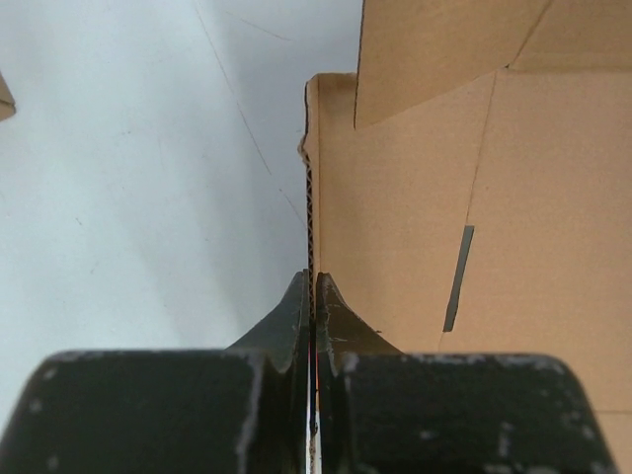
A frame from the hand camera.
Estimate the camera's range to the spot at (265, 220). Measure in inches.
7.9
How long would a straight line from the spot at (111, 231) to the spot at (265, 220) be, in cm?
8.3
